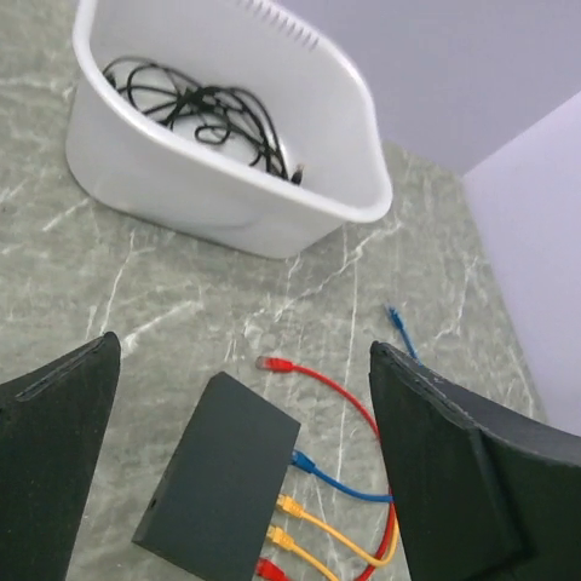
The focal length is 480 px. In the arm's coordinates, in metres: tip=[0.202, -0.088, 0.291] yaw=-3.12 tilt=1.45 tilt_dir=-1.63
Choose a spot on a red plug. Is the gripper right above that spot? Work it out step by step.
Red plug: at (272, 363)
Spot straight below the gripper: (45, 478)
Offset right in the image ≈ 0.198 m
Offset up in the image ≈ 0.137 m
Image right, in the arm's axes = (cos(yaw), sin(yaw)) = (cos(-3.12), sin(-3.12)) = (-1.000, -0.022)
Image up, in the arm's axes = (-sin(yaw), cos(yaw)) = (0.022, -1.000)
Move = offset right × image right + offset up × image up = 0.198 × (-1.000, -0.022) + 0.137 × (0.022, -1.000) = (-0.195, -0.141) m
Goal = tip + move = (0.202, -0.088) + (-0.195, -0.141) = (0.007, -0.229) m
Distance to move = √((-0.195)² + (-0.141)²) = 0.241 m
Lined up (within 0.02 m)? 0.241 ≥ 0.02, so no
